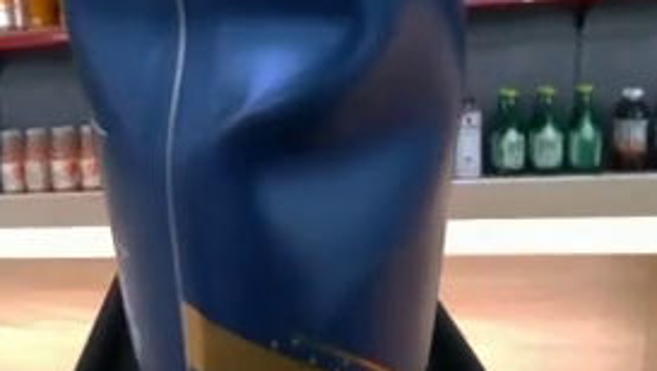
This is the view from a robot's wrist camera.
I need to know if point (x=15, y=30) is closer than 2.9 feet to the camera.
No
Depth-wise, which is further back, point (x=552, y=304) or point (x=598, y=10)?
point (x=598, y=10)
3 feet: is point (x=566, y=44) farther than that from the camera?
Yes
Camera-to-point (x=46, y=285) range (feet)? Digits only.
1.9
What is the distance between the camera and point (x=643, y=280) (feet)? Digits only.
1.8
